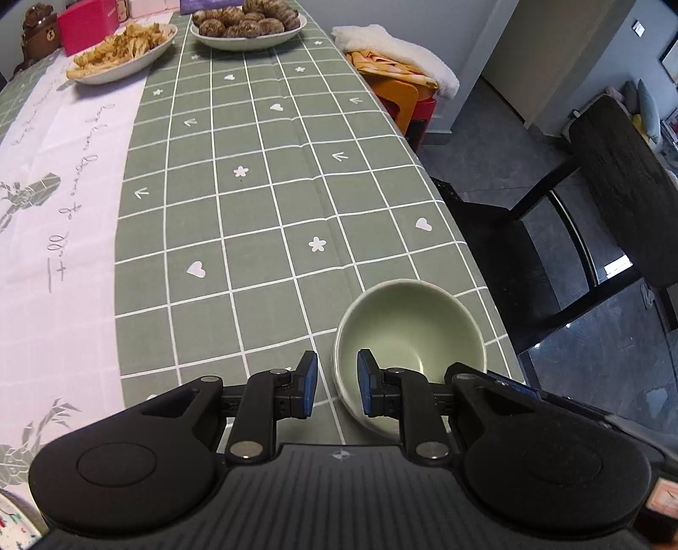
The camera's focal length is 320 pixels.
The black chair at pixel <571, 236> lies at roughly 59.1 cm from the camera.
From the green checked tablecloth at pixel <237, 211> to the black chair at pixel <571, 236> it is 71.7 cm.
The distance between the lens and the pale green bowl at pixel <409, 338> is 21.7 cm.
The Euclidean distance from the pale green bowl at pixel <409, 338> to the spot at <110, 92> measures 49.0 cm.
